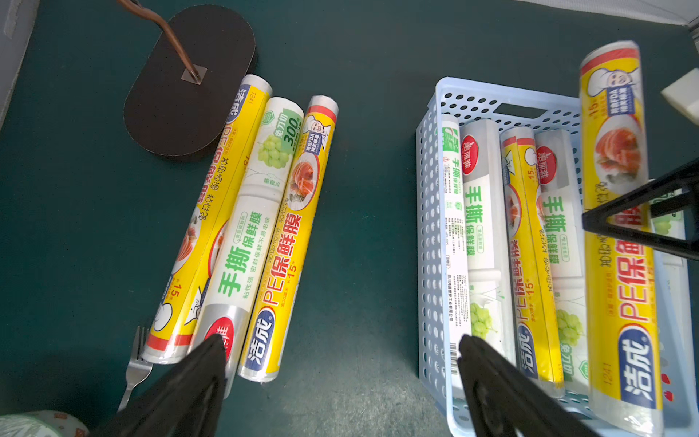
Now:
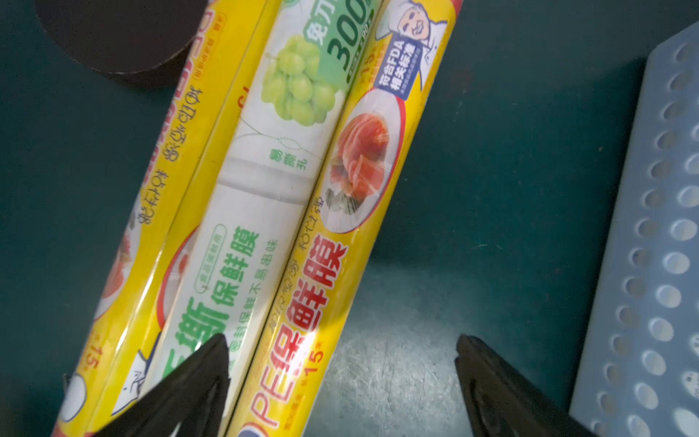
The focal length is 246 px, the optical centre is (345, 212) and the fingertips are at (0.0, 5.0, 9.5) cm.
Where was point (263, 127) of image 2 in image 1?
[260, 170]
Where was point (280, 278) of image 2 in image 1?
[272, 235]
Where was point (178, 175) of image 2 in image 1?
[218, 195]
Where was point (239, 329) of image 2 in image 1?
[255, 260]
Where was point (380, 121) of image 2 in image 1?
[309, 164]
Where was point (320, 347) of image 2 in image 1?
[294, 263]
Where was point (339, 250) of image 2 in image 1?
[298, 218]
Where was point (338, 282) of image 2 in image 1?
[299, 232]
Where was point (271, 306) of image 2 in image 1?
[269, 248]
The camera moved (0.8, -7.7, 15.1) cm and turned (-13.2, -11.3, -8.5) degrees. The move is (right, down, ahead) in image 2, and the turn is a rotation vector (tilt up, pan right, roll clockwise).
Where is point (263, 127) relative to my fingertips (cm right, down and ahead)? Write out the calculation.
In image 1: (260, 170)
Lens distortion: small
Without the rotation = (260, 170) rotated by (13.2, 11.3, 8.5) degrees = (319, 102)
Parallax in x = 319 - 263 = 56 px
Pixels from centre = 319 - 345 = -26 px
Depth = (focal length * move right - pixels from centre * move ahead) / parallax = (246 * 0.8 - (-26) * 15.1) / 56 = (196.8 - (-392.6)) / 56 = 589.4 / 56 = 10.5 cm
Right of the camera ~ -3.5 cm
Down from the camera ~ -3.4 cm
From the fingertips = (right, down, depth) - fingertips = (-3.5, -3.4, 10.5) - (0.0, 5.0, 9.5) = (-3.5, -8.4, 1.0) cm
Would closing now pinch that exact spot? no
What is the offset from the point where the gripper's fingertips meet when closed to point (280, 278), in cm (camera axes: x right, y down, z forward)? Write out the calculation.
In image 1: (272, 235)
Lens distortion: small
Without the rotation = (272, 235) rotated by (13.2, 11.3, 8.5) degrees = (324, 171)
Parallax in y = 171 - 278 = -107 px
Pixels from centre = 171 - 212 = -41 px
Depth = (focal length * move down - pixels from centre * move ahead) / parallax = (246 * (-7.7) - (-41) * 15.1) / (-107) = (-1894.2 - (-619.1)) / (-107) = -1275.1 / (-107) = 11.9 cm
Right of the camera ~ -3.2 cm
Down from the camera ~ 3.0 cm
From the fingertips = (right, down, depth) - fingertips = (-3.2, 3.0, 11.9) - (0.0, 5.0, 9.5) = (-3.2, -2.0, 2.4) cm
Would closing now pinch that exact spot? no
